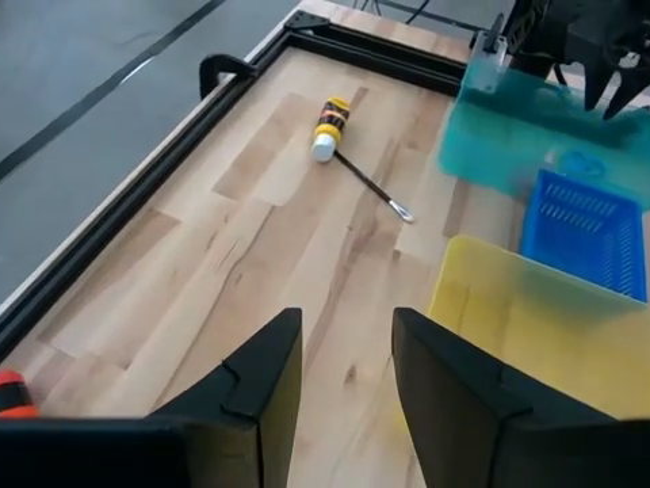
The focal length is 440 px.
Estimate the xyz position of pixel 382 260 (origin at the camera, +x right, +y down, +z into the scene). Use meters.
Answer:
(0.061, 0.018, 0.476)

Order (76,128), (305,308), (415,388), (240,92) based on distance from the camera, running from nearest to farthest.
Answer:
(415,388), (305,308), (240,92), (76,128)

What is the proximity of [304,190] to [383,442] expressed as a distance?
0.29 m

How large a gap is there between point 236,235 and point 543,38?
18.39 inches

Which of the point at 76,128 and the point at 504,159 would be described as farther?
the point at 76,128

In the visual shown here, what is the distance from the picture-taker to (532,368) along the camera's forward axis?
1.377 feet

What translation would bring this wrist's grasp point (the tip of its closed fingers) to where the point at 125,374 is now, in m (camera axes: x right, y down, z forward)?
(-0.178, 0.092, 0.257)

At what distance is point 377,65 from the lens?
694 mm

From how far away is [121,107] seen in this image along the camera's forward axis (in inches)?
75.36

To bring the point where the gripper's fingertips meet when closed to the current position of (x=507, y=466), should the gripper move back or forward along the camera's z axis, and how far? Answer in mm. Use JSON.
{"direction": "back", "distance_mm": 52}

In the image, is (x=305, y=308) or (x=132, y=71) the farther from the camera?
(x=132, y=71)

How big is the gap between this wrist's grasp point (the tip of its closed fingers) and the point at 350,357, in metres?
0.31

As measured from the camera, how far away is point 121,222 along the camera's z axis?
0.46 metres

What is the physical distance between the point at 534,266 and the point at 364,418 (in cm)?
21.0

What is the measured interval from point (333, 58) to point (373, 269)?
403mm

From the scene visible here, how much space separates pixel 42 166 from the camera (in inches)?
65.22

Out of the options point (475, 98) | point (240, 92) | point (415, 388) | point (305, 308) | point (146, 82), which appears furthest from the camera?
point (146, 82)

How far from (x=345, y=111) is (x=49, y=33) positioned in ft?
7.76

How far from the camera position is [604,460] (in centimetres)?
4.1

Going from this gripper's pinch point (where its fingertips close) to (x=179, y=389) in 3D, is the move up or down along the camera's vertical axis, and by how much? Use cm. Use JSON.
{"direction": "down", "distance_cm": 10.3}

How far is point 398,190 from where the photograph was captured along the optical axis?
0.54 m

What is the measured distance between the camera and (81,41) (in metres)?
2.19

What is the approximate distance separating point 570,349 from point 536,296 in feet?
0.20

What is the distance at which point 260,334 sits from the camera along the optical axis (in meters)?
0.09

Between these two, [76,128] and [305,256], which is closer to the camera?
[305,256]

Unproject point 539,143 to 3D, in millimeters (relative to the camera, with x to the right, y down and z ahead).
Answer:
(304, -143, 633)

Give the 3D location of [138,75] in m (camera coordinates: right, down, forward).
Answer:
(-0.896, -0.810, 2.074)
